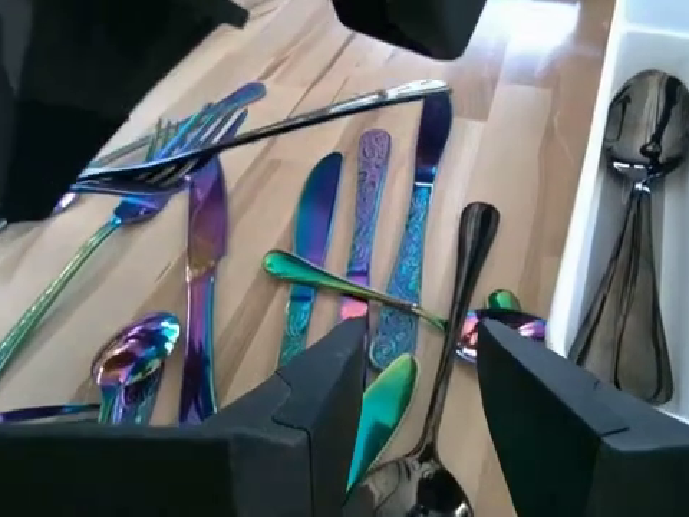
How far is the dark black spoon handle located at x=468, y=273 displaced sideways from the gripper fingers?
3 cm to the right
